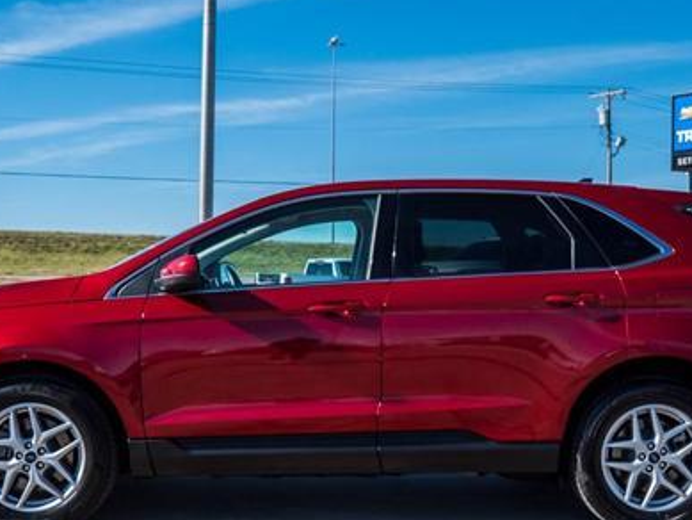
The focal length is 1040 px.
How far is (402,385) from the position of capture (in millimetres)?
4969

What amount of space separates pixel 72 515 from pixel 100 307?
1.01 metres

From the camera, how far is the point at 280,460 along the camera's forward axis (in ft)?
16.1

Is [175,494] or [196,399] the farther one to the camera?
[175,494]

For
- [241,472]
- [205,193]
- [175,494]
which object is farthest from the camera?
[205,193]

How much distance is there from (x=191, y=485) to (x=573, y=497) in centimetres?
225

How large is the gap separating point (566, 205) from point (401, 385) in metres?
1.27

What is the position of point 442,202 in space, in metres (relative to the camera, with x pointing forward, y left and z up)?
(5.29, -0.49, 0.29)

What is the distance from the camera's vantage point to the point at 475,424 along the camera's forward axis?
16.4ft

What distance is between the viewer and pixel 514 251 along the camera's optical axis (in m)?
5.20

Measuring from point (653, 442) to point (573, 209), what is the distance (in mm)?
1222

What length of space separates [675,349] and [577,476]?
0.78 meters

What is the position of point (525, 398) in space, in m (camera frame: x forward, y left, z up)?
(5.01, -0.87, -0.67)

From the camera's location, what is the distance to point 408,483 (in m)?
6.34

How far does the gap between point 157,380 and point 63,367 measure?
46 centimetres

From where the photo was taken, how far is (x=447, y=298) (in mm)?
5014

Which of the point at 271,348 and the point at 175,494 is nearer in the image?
the point at 271,348

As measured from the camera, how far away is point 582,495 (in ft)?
16.6

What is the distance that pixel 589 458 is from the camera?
16.5ft

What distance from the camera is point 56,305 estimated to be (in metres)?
4.98

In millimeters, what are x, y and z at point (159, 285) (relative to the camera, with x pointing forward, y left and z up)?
(4949, 888, -123)

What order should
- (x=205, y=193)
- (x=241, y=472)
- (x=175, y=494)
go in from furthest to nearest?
(x=205, y=193)
(x=175, y=494)
(x=241, y=472)

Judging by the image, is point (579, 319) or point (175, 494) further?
point (175, 494)
